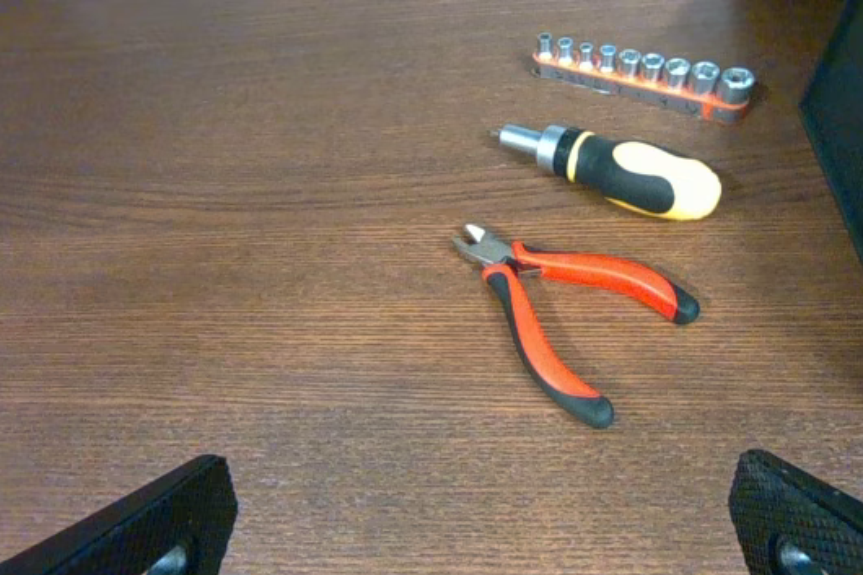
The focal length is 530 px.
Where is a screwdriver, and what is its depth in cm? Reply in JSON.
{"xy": [653, 181], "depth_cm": 22.6}
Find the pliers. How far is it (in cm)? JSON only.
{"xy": [603, 271], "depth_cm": 22.3}
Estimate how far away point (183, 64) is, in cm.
36.6
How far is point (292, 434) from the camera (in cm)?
21.2
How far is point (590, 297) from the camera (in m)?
0.23
